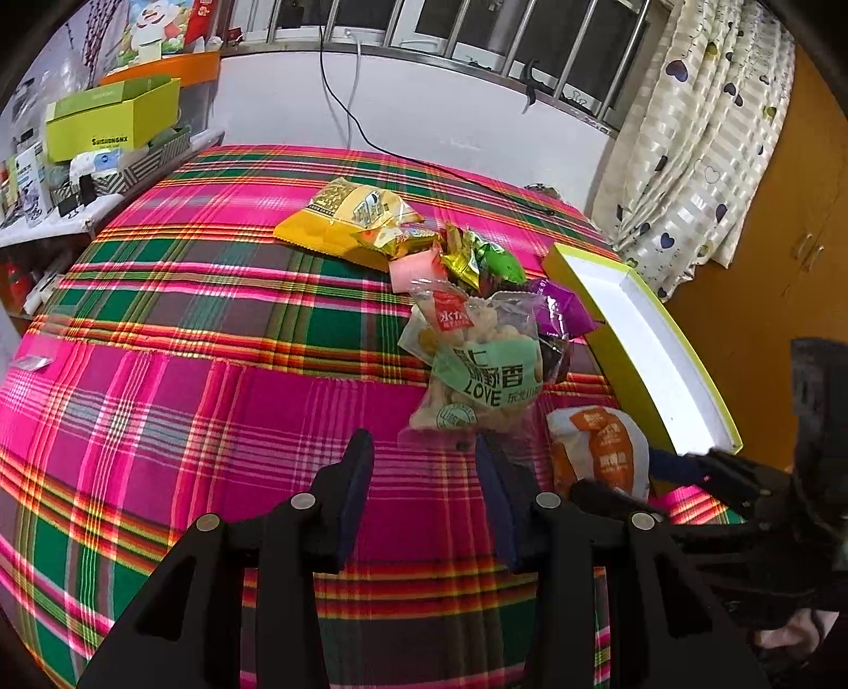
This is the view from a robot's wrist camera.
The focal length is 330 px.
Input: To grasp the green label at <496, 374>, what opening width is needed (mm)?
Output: 31 mm
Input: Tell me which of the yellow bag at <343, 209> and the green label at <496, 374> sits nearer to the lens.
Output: That's the green label.
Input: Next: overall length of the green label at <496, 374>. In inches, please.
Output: Somewhere around 2.0 in.
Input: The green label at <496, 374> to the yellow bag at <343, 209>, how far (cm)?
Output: 18.3 cm or so.
